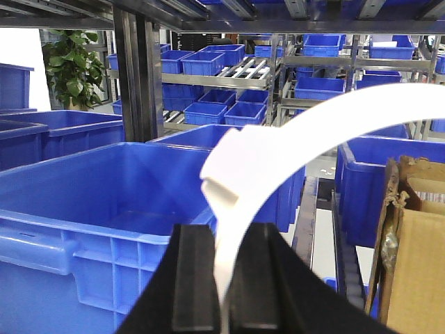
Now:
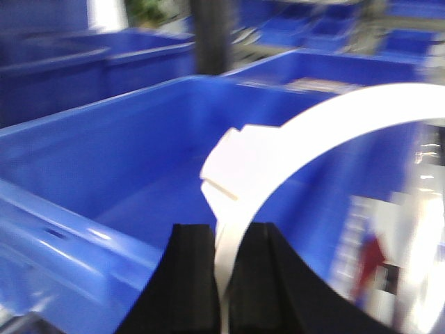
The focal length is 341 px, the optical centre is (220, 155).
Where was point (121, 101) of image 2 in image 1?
[65, 159]
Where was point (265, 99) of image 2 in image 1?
[186, 158]
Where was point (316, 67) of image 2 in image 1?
hidden
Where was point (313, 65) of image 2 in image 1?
hidden
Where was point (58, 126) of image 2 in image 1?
[12, 177]
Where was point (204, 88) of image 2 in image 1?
[135, 151]
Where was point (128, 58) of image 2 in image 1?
[65, 130]
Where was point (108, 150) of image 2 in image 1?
[51, 201]
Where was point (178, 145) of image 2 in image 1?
[112, 200]
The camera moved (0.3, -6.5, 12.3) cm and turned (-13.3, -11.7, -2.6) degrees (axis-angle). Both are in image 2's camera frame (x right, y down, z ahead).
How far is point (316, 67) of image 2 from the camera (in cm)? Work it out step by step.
Same point in image 1: hidden, so can't triangulate
Estimated depth ≈ 92.0 cm
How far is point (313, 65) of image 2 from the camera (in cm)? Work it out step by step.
Same point in image 1: hidden, so can't triangulate
Estimated depth ≈ 92.3 cm
